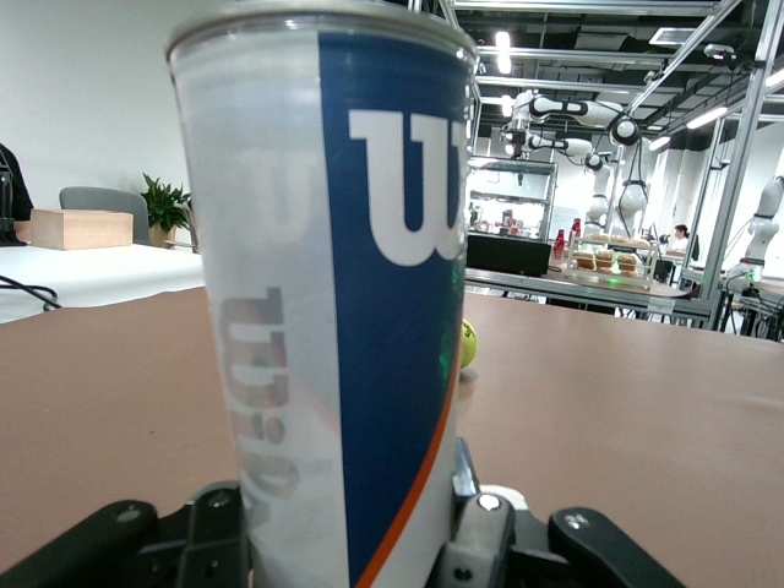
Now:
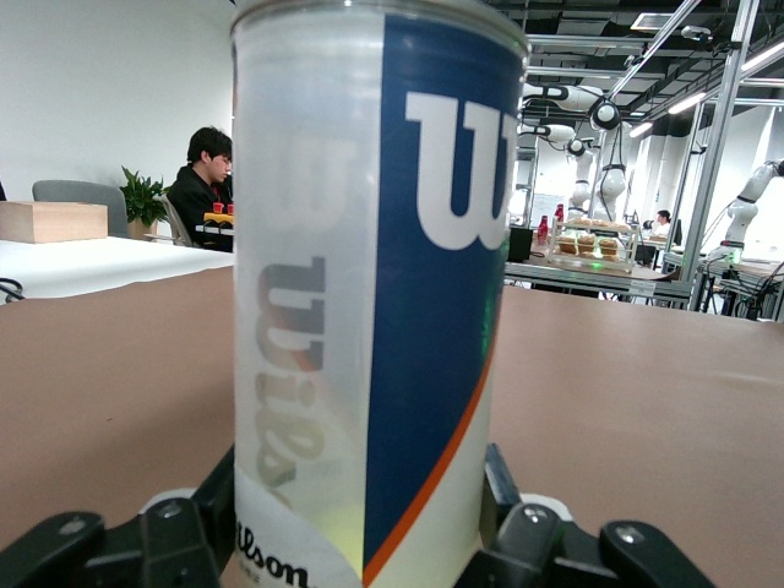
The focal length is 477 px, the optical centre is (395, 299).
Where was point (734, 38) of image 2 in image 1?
[758, 57]
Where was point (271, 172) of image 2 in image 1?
moved
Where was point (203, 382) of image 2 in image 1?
hidden
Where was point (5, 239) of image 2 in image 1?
[36, 246]
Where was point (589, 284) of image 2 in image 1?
[606, 300]
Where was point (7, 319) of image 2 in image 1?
[47, 327]
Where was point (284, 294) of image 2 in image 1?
moved
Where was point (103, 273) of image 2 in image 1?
[131, 282]
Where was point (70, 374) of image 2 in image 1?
[110, 385]
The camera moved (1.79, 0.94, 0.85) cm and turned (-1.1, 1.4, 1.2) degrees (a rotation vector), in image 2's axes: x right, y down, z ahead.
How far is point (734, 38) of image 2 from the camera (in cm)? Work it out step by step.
Match in image 1: (758, 57)
Lens distortion: small
With the camera's turn undone = (758, 57) rotated by (1.1, -1.4, -1.2) degrees = (738, 42)
Disparity in x = 738 - 734 = 4 px, too small to triangulate
Depth by eye: about 155.2 cm
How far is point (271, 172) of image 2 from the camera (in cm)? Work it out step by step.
Match in image 1: it moved, so can't triangulate
Depth by eye: about 9.1 cm
